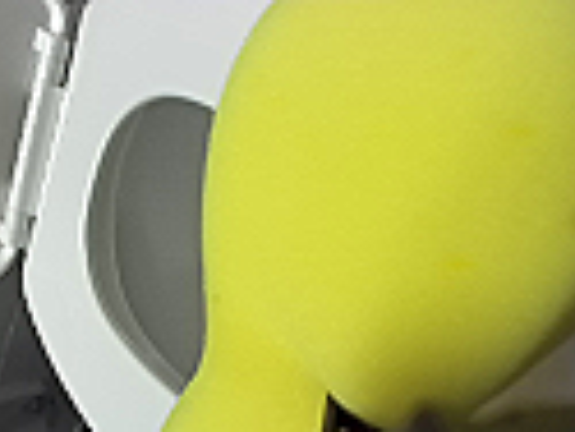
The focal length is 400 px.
**Would you say the spot at (2, 153) sits under 20 centimeters away from the camera?
A: No
B: Yes**
A

**Tell me if the spot at (43, 360) is nearer to the camera than 50 centimeters.
A: No
B: Yes**
A

**I need the actual distance from the spot at (6, 392) to the spot at (11, 94), not the on-screen one.
A: 80.8 centimeters
B: 201.0 centimeters
C: 127.4 centimeters**
A

**Next: the spot at (2, 181) or the spot at (6, 392), which is closer to the camera?
A: the spot at (2, 181)
B: the spot at (6, 392)**
A

**Could you check if the spot at (11, 94) is closer to the camera than 22 centimeters?
A: No
B: Yes**
A

**The spot at (2, 181) is how far from the spot at (2, 153)?
A: 11.6 centimeters
B: 5.7 centimeters
C: 2.8 centimeters**
C

